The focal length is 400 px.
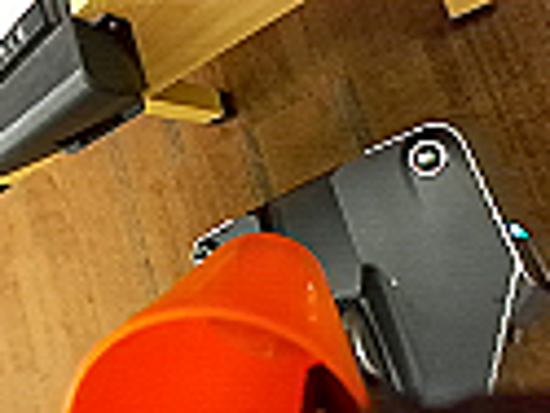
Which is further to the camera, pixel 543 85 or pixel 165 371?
pixel 543 85

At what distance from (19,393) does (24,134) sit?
8.375ft

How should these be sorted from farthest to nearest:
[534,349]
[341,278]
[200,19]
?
[534,349], [341,278], [200,19]

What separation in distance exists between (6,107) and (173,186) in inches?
41.15

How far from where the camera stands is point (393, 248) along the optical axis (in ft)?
2.126

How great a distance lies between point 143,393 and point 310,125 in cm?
96.2

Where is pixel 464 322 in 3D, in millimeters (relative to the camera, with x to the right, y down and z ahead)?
(279, 173, 585)

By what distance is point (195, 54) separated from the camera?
376 mm

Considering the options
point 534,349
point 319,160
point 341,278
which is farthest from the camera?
point 319,160

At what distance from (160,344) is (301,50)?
1019mm

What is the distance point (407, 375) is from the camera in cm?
61.6

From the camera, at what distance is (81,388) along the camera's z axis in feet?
0.417

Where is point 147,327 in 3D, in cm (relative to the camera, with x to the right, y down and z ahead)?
(-4.2, 4.0, 13.1)

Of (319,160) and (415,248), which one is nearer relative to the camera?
(415,248)

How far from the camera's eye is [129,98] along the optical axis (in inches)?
12.98

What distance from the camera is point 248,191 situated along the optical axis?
1.188 metres

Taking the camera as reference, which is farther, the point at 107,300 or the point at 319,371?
the point at 107,300

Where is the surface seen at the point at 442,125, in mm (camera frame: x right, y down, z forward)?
(259, -126, 614)

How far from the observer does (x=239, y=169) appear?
1.201 meters

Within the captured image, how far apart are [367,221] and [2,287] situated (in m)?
2.442

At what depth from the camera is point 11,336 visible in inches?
90.15

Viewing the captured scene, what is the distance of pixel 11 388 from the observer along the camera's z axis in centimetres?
232.6

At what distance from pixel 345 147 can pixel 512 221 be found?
46.6 centimetres
